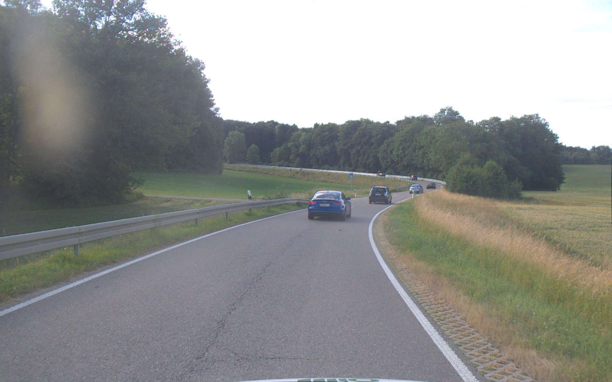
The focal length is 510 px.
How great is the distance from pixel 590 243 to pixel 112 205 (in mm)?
37083

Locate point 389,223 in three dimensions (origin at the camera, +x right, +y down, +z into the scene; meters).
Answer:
(3.51, 1.54, 23.00)

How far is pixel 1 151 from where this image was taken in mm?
40834

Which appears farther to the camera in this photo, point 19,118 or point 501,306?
point 19,118

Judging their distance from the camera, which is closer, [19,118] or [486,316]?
[486,316]

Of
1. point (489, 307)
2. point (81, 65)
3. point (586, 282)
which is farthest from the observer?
point (81, 65)

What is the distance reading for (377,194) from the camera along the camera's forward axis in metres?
47.5

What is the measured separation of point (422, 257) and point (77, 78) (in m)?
38.8

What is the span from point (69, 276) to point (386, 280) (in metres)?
5.18

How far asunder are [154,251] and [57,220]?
2923 cm

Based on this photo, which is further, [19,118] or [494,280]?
[19,118]

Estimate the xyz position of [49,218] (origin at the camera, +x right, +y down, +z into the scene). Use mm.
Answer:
(-19008, 2103, 37424)

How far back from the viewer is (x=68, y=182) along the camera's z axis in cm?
4115

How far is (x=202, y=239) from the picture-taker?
14.3m

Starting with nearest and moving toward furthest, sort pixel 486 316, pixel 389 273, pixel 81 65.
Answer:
pixel 486 316
pixel 389 273
pixel 81 65

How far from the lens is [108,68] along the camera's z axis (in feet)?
150

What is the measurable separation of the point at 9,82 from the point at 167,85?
13540 millimetres

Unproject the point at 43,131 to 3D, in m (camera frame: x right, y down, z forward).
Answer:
(-20.72, -4.13, 39.85)

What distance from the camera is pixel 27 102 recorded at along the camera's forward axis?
4080 cm

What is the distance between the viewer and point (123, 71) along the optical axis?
4384 centimetres

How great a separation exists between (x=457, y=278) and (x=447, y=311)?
2.40 meters

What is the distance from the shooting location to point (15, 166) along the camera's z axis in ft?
143

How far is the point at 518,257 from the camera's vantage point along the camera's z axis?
10358 millimetres
